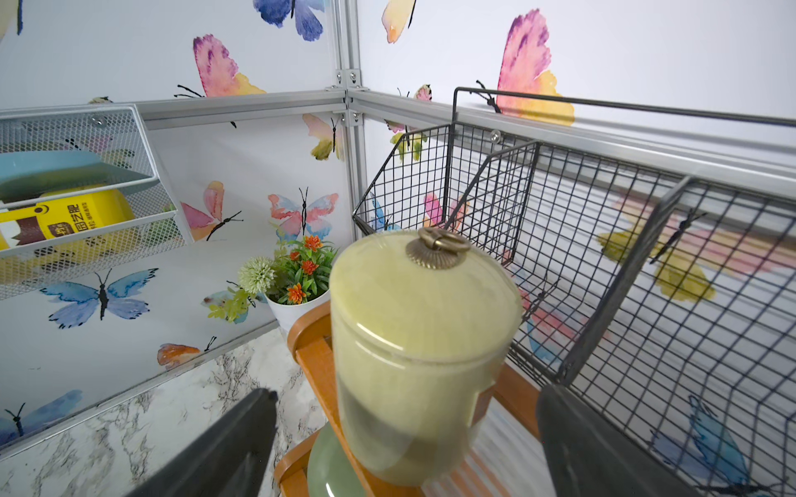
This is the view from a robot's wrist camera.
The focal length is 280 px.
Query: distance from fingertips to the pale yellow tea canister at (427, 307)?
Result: 3.2 cm.
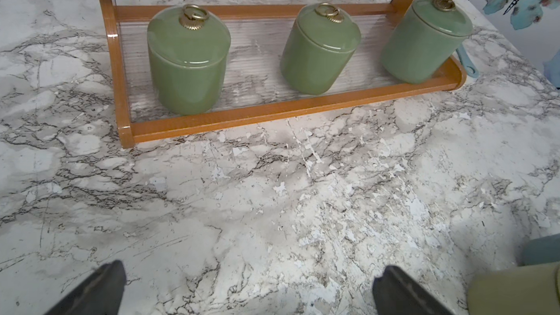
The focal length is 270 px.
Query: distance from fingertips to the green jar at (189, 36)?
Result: 18.4 cm.
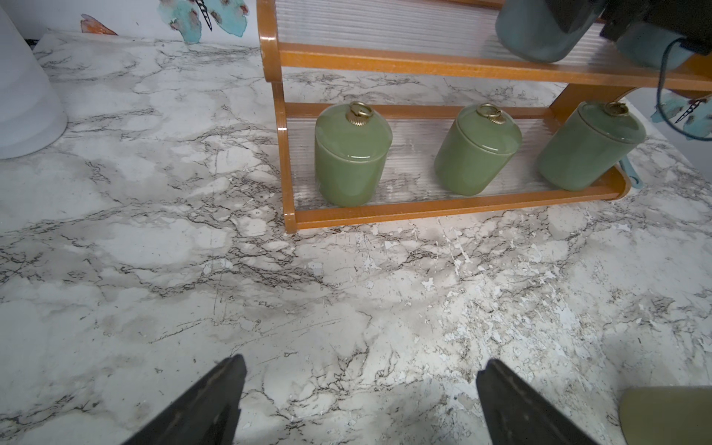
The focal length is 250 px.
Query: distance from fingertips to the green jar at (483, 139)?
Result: 24.8 cm.
